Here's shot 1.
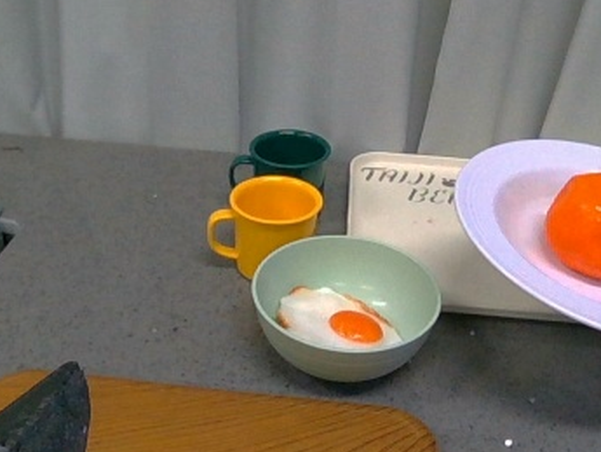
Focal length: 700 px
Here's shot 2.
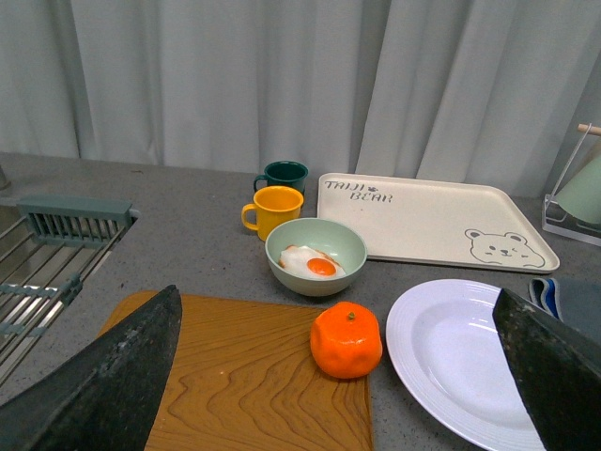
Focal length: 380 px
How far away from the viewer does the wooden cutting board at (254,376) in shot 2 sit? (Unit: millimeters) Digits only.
377

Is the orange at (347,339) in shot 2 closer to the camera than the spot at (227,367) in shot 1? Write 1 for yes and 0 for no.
1

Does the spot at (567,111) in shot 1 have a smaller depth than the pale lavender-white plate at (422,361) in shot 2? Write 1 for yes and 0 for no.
0

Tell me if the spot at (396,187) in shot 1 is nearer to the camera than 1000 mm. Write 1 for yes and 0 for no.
1

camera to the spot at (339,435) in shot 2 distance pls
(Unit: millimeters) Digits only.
335

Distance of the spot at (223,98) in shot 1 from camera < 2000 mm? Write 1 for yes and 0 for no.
1

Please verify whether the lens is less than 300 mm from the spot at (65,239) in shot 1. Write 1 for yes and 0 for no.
0

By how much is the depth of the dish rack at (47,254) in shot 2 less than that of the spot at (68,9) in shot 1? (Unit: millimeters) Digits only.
102

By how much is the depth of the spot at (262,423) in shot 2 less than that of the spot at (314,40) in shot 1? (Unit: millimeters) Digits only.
390

